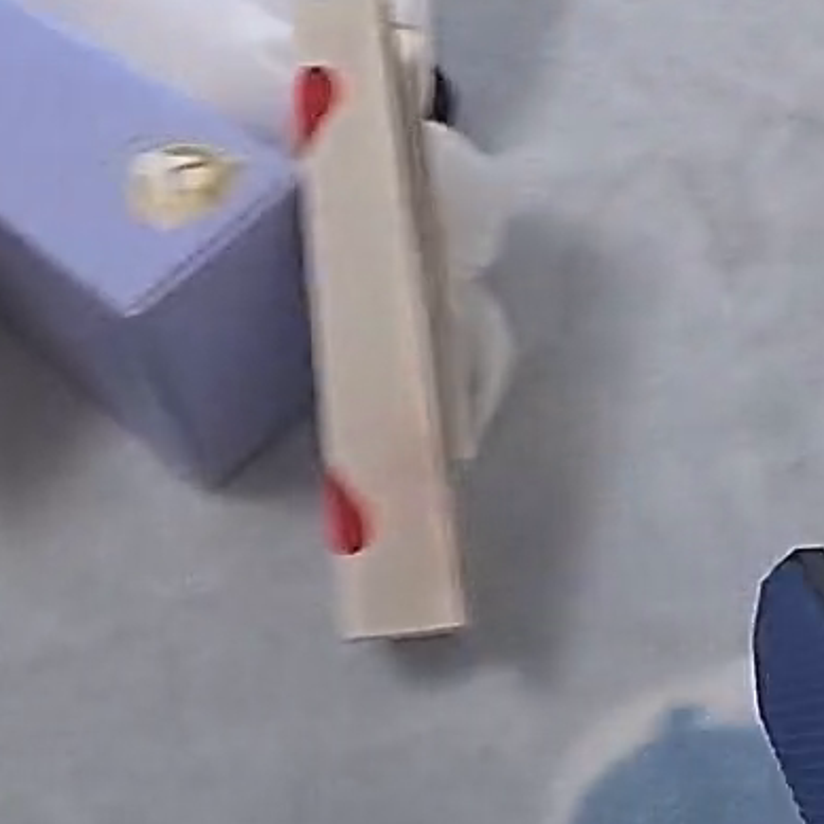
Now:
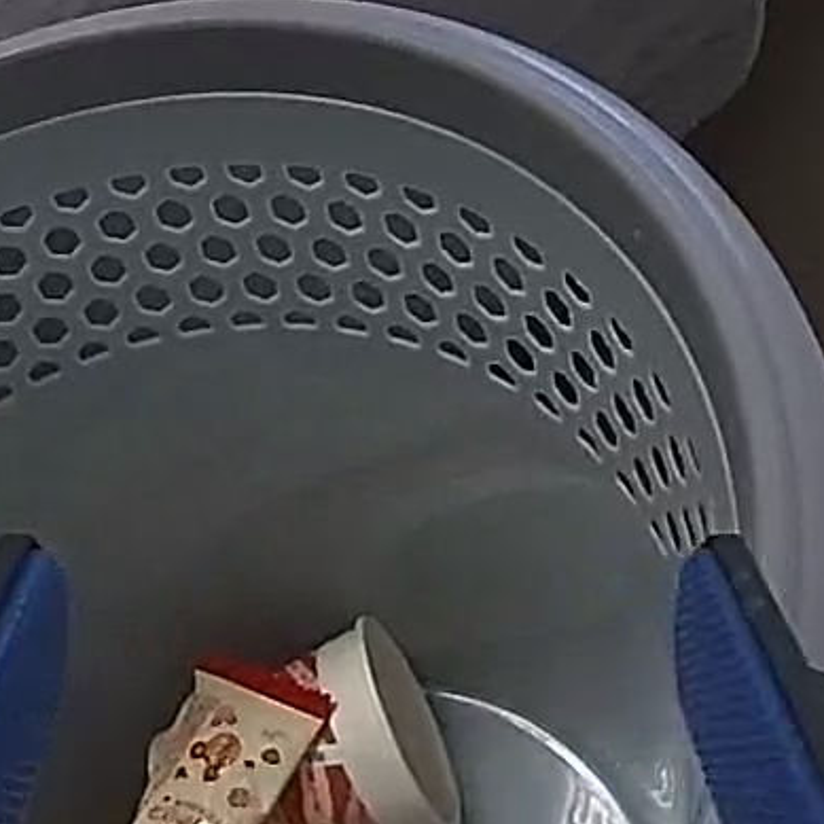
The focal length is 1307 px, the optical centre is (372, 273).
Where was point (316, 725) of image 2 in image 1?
out of view
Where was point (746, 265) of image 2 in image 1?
out of view
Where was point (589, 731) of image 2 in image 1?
out of view
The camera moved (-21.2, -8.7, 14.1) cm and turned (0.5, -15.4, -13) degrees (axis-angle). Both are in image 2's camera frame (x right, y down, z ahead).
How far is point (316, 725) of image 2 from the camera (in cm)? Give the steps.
In image 1: out of view, so can't triangulate
Estimated depth ~ 36.2 cm
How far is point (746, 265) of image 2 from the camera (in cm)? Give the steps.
In image 1: out of view, so can't triangulate
Estimated depth ~ 18.9 cm
